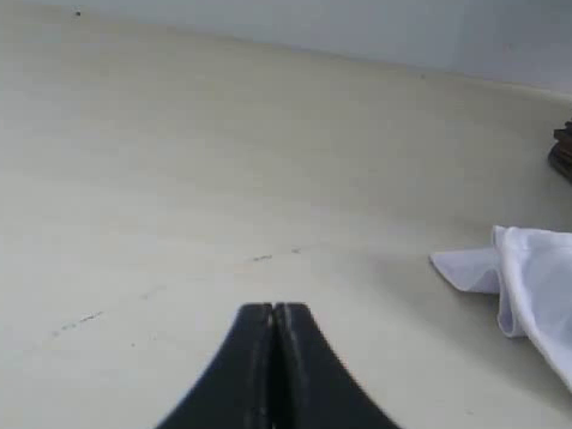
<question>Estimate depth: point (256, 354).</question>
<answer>94 mm</answer>
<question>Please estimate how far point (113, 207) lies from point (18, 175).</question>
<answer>74 mm</answer>
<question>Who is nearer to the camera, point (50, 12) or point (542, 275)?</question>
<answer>point (542, 275)</answer>
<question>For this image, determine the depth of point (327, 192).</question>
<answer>453 mm</answer>
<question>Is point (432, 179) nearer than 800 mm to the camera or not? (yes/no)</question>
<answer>yes</answer>
